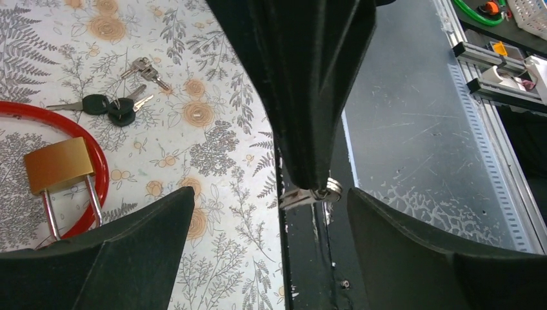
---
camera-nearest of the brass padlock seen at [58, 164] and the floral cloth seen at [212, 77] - The brass padlock.
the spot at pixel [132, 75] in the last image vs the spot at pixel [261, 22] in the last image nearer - The spot at pixel [261, 22] in the last image.
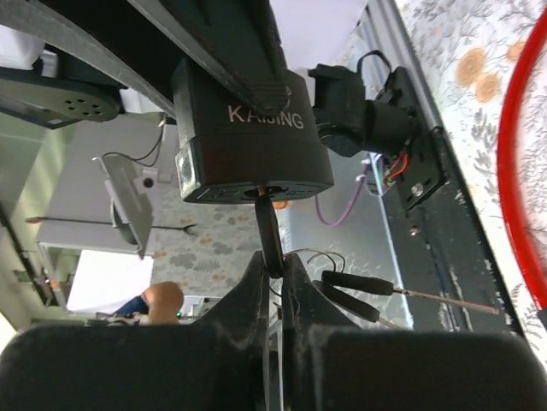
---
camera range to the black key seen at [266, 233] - 130 millimetres.
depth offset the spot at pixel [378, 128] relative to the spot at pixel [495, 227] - 102 millimetres.
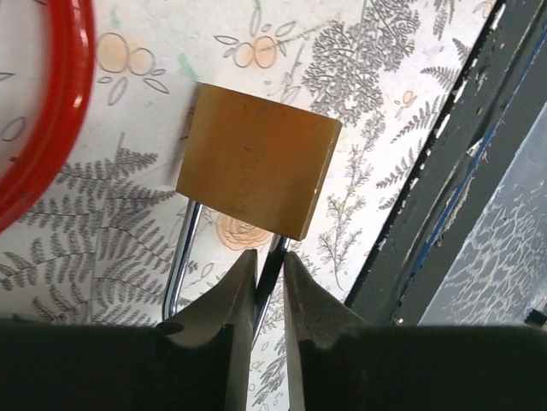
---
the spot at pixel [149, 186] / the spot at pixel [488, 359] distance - 144 millimetres.
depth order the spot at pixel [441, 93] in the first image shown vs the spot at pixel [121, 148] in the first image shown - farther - The spot at pixel [441, 93] in the first image shown.
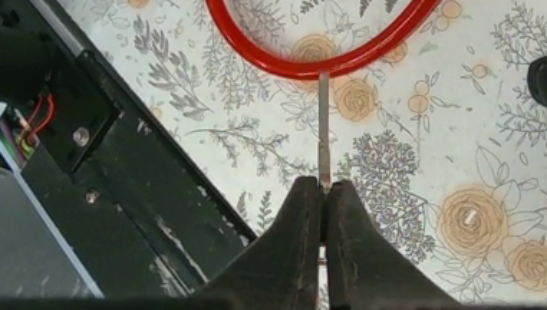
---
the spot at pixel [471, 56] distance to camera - 358 millimetres.
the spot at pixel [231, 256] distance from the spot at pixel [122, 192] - 111 millimetres.
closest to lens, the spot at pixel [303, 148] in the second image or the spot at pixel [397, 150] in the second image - The spot at pixel [303, 148] in the second image.
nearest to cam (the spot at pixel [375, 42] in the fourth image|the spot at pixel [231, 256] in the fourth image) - The spot at pixel [375, 42] in the fourth image.
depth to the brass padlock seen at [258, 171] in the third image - 133 millimetres.
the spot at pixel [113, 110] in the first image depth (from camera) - 323 millimetres.
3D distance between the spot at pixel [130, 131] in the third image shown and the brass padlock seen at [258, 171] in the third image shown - 52 millimetres.
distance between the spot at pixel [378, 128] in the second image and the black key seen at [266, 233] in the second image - 343 millimetres.
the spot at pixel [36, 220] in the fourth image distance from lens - 544 millimetres.
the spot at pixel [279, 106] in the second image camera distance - 126 millimetres.
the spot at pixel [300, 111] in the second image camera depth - 135 millimetres.
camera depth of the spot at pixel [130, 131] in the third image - 141 millimetres.
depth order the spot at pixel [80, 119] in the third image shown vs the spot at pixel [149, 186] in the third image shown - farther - The spot at pixel [149, 186] in the third image shown.
